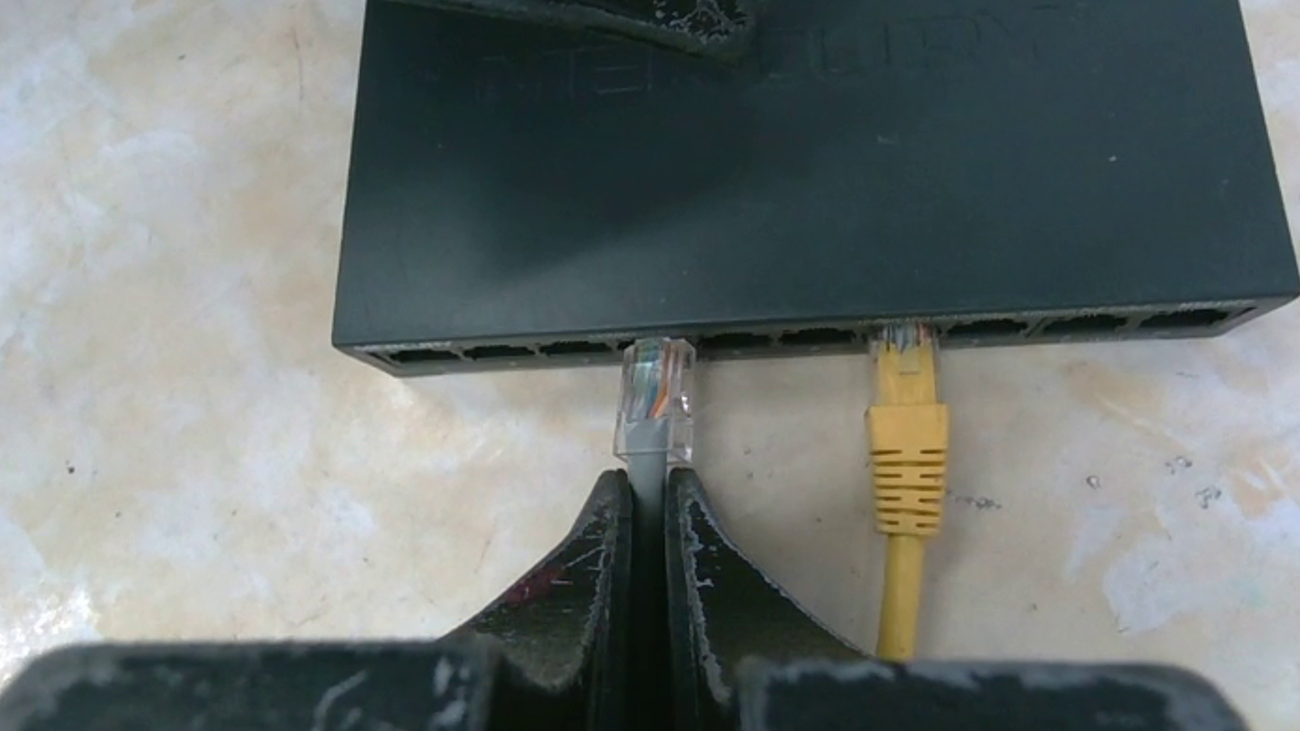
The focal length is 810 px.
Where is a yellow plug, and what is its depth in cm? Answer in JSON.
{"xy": [907, 417], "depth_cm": 13.5}
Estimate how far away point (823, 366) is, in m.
0.155
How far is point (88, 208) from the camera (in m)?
0.186
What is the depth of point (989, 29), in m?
0.139
